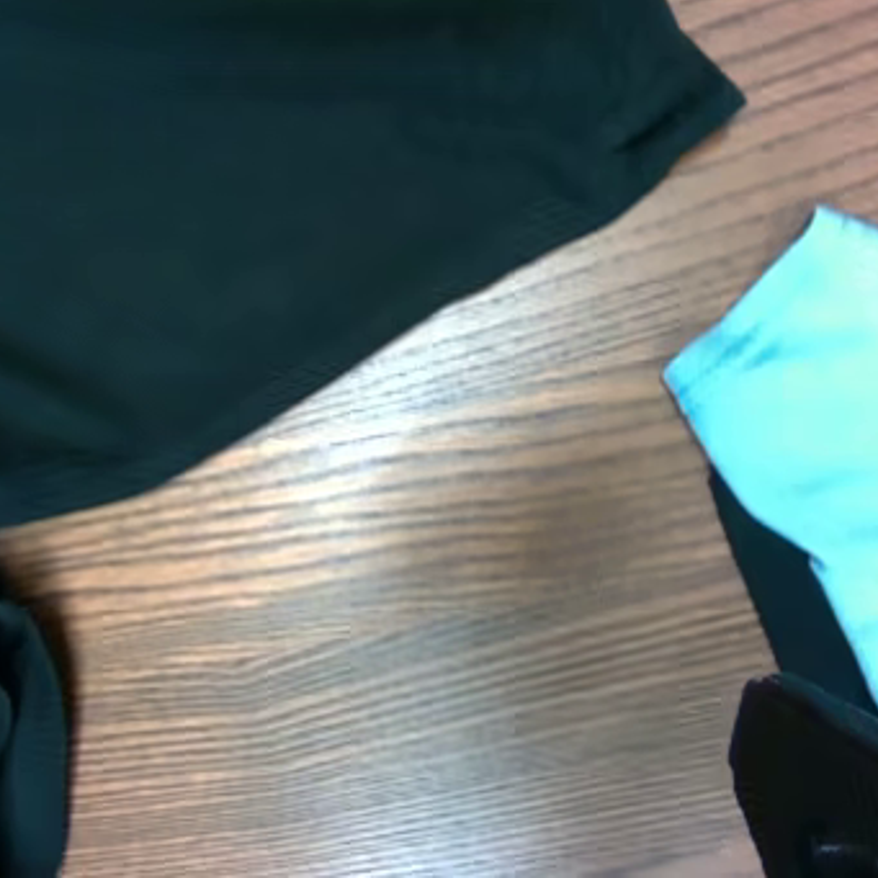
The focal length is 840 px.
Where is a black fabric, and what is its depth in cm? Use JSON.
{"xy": [809, 647], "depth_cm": 26.3}
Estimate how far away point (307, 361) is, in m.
0.291
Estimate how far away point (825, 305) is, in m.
0.255
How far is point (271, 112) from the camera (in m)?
0.290
